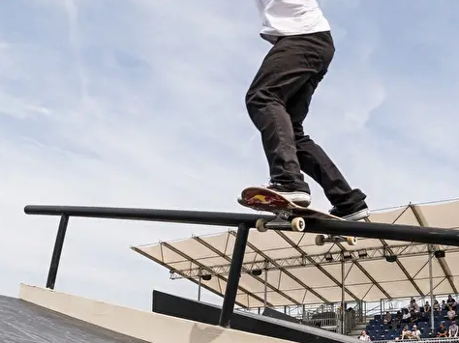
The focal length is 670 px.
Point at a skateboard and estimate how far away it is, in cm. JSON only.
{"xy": [288, 214], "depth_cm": 356.6}
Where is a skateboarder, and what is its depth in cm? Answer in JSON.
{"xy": [296, 40], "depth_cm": 372.7}
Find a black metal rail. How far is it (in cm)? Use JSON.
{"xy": [383, 234], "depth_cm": 339.4}
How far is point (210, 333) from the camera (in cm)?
387.9
